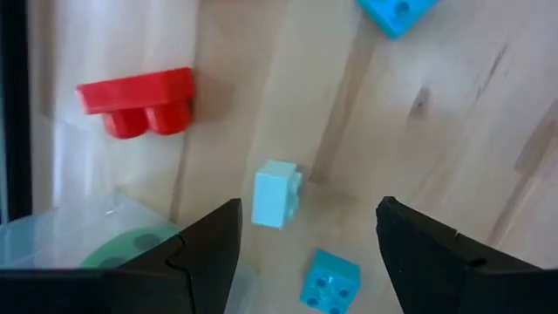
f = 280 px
Suppose the pale cyan block located at (276, 194) leans over sideways onto the red block located at (139, 99). Which side of the pale cyan block located at (276, 194) should be propped, right or left, camera's view?
left

Which is horizontally closer to the image's right edge, the pale cyan block located at (276, 194) or the red block located at (139, 99)?
the pale cyan block

